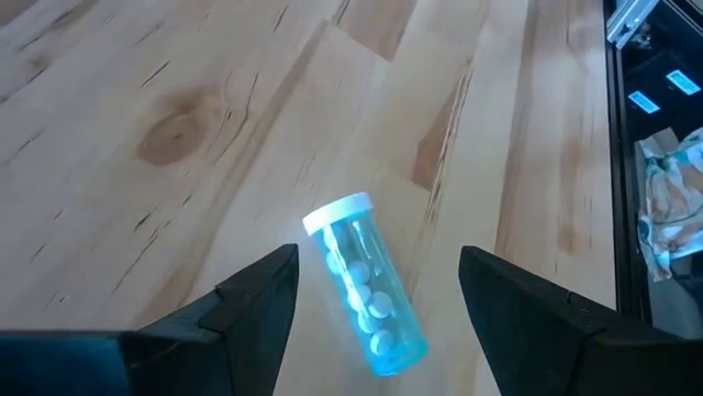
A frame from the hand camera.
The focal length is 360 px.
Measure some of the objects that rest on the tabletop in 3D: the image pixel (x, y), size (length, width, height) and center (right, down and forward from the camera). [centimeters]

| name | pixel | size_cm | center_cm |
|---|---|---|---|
| blue pill bottle | [358, 261] | [6.3, 2.3, 2.3] | [0.5, 3.3, 13.4] |

